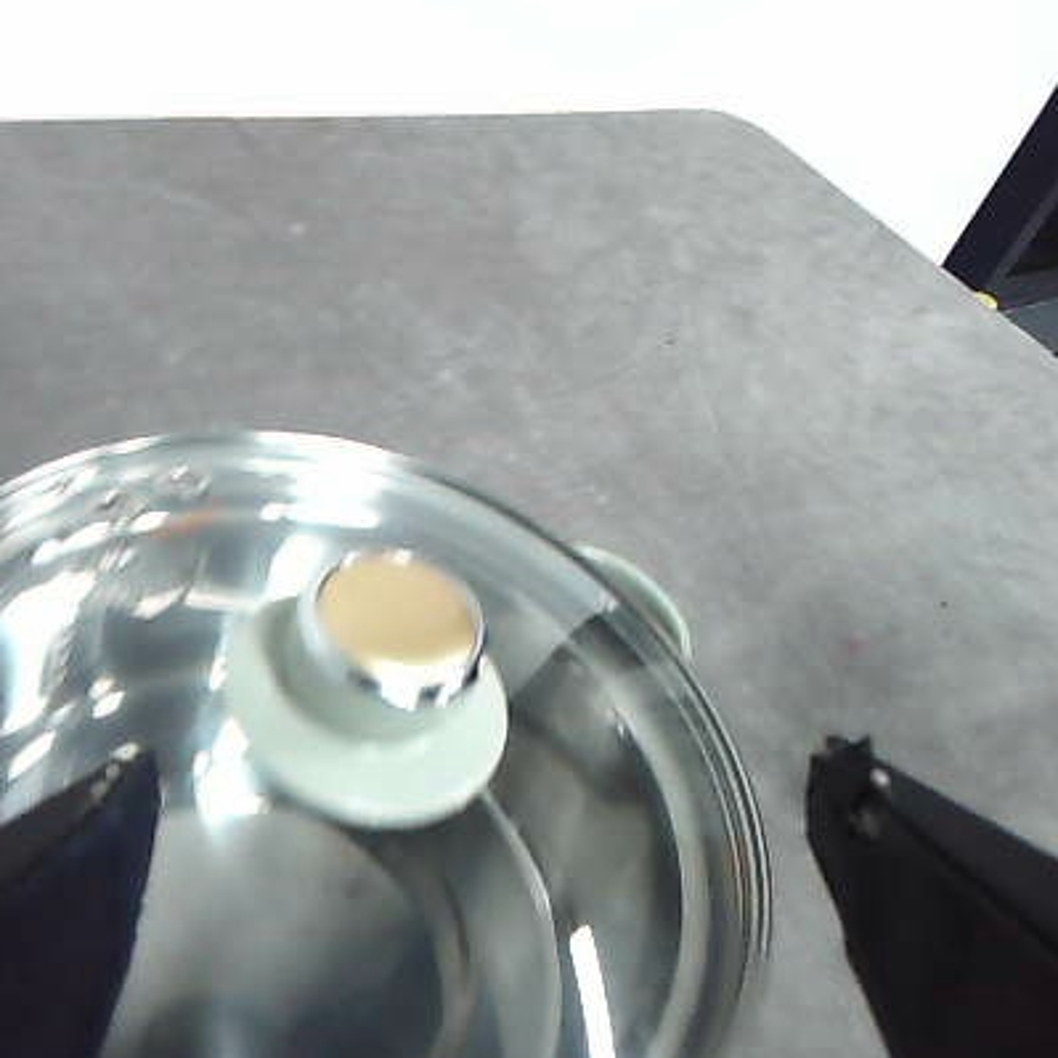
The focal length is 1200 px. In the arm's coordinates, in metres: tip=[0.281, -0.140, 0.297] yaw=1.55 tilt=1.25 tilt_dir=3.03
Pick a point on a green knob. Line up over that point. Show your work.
Green knob: pixel (391, 658)
Where the gripper would land: below the image
Offset right in the image ≈ 0.002 m
Offset up in the image ≈ 0.101 m
Image right, in the arm's axes = (cos(yaw), sin(yaw)) = (cos(1.55), sin(1.55)) = (0.021, 1.000)
Image up, in the arm's axes = (-sin(yaw), cos(yaw)) = (-1.000, 0.021)
Move = offset right × image right + offset up × image up = 0.002 × (0.021, 1.000) + 0.101 × (-1.000, 0.021) = (-0.101, 0.004) m
New position = tip + move = (0.281, -0.140) + (-0.101, 0.004) = (0.180, -0.136) m
Length of the move = √((-0.101)² + 0.004²) = 0.101 m
Lined up before moving (within 0.02 m)? 0.101 ≥ 0.02, so no
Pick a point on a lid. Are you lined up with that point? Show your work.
Lid: pixel (285, 780)
Where the gripper would land: below the image
Offset right in the image ≈ -0.014 m
Offset up in the image ≈ 0.087 m
Image right, in the arm's axes = (cos(yaw), sin(yaw)) = (cos(1.55), sin(1.55)) = (0.021, 1.000)
Image up, in the arm's axes = (-sin(yaw), cos(yaw)) = (-1.000, 0.021)
Move = offset right × image right + offset up × image up = -0.014 × (0.021, 1.000) + 0.087 × (-1.000, 0.021) = (-0.087, -0.012) m
New position = tip + move = (0.281, -0.140) + (-0.087, -0.012) = (0.194, -0.152) m
Length of the move = √((-0.087)² + (-0.012)²) = 0.088 m
Lined up (within 0.02 m)? 0.088 ≥ 0.02, so no
